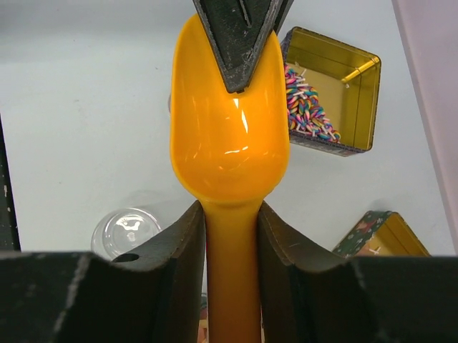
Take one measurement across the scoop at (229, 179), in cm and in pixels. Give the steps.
True span: about 4.6 cm
Endpoints: (178, 179), (280, 179)
Span in pixels = 280 - 178 = 102 px
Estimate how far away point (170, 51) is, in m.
0.44
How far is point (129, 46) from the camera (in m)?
0.42
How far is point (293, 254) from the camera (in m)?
0.08
